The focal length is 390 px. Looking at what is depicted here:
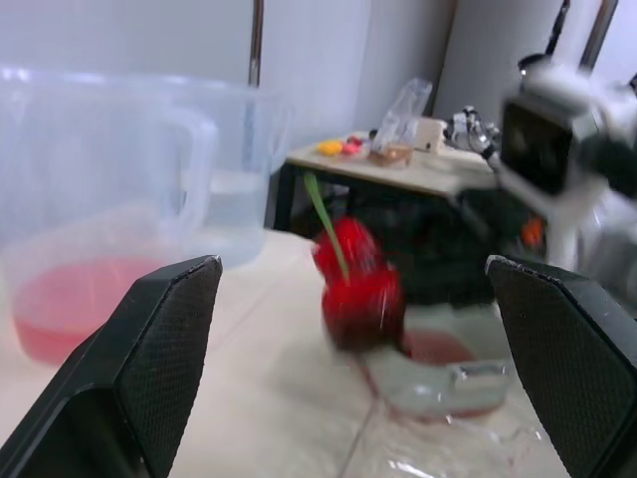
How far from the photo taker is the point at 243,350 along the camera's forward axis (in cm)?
43.3

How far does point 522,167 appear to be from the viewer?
0.182 meters

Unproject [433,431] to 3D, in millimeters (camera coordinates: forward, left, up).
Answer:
(359, -103, -175)

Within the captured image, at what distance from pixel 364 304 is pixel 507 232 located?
3.82 inches

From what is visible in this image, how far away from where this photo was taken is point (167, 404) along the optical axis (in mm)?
68

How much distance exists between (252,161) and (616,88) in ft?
1.585

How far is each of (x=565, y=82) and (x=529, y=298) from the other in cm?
12.2

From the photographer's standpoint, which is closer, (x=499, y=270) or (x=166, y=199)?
(x=499, y=270)

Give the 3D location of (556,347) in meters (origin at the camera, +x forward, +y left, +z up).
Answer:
(0.072, -0.043, -0.020)

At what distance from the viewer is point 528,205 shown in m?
0.186

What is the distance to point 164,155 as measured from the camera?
0.347 meters

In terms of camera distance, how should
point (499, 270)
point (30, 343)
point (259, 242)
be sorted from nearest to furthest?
1. point (499, 270)
2. point (30, 343)
3. point (259, 242)

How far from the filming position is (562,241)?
0.187 meters

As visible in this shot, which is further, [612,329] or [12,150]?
[12,150]

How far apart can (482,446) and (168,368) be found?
1.201 feet

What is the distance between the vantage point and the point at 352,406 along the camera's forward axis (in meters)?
0.374

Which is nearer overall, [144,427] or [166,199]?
[144,427]

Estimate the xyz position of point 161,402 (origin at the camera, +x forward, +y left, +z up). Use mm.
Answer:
(66, 27, -27)

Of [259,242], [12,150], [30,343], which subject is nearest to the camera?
[12,150]

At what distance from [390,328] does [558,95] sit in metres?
0.118

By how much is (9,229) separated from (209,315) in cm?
34.4

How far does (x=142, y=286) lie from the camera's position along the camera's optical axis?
7.3 centimetres

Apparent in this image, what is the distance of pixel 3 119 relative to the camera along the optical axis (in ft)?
0.946
